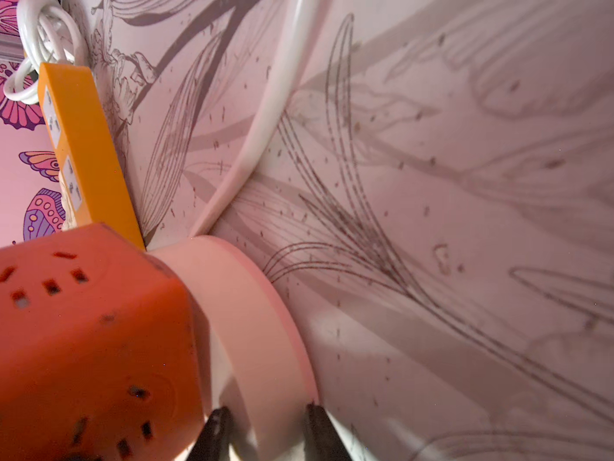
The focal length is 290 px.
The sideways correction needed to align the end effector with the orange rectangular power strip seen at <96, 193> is 12.9 cm left.
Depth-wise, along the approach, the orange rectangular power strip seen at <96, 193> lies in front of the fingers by 15.1 cm.
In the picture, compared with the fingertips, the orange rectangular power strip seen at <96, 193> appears higher.
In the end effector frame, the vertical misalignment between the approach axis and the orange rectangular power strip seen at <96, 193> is 3.0 cm up.
